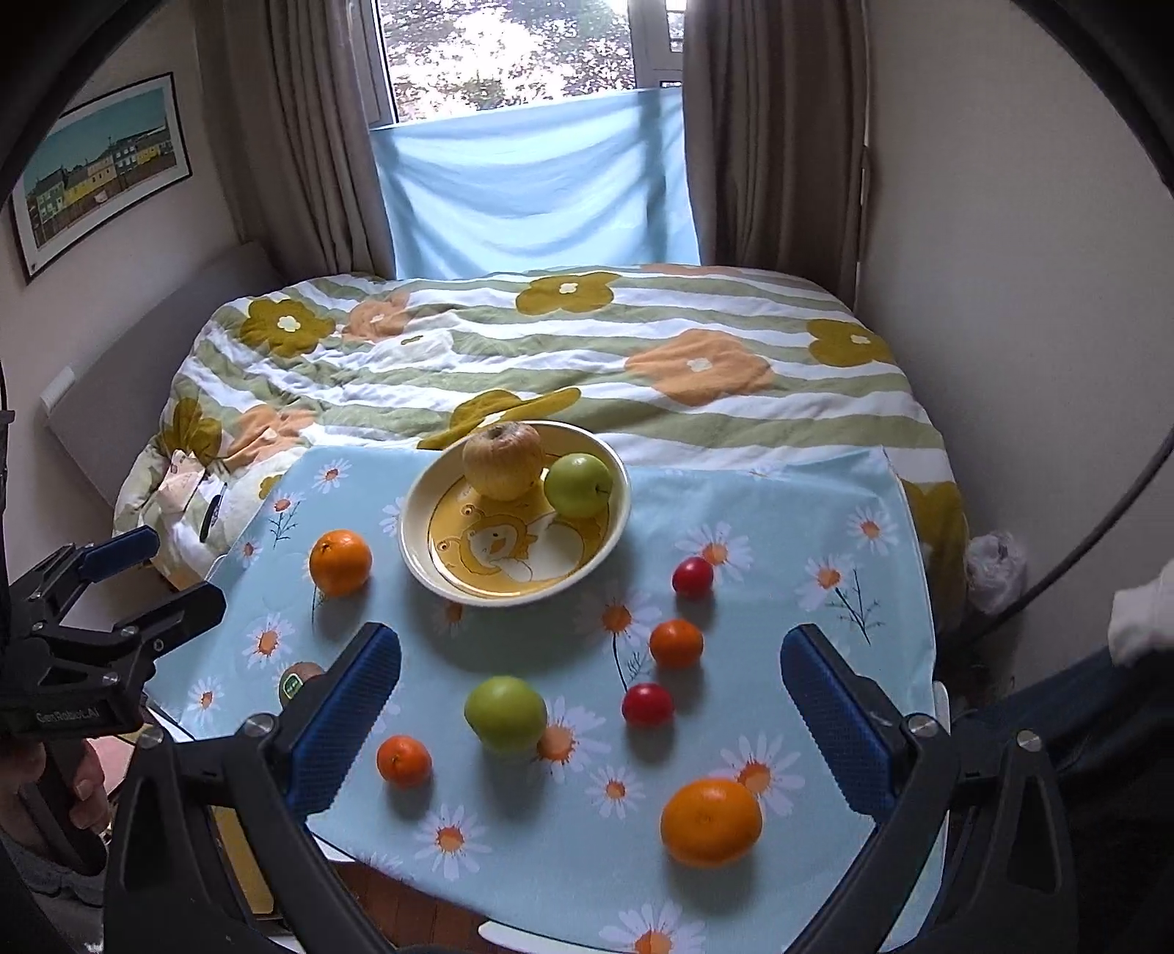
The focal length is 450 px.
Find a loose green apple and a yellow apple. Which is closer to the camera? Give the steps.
Loose green apple: pixel (507, 716), depth ≈ 24.1 cm
Yellow apple: pixel (503, 459), depth ≈ 36.1 cm
Depths: 24.1 < 36.1
Closer to the camera: loose green apple
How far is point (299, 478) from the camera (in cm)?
47.3
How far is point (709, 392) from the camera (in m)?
0.77
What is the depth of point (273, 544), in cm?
41.0
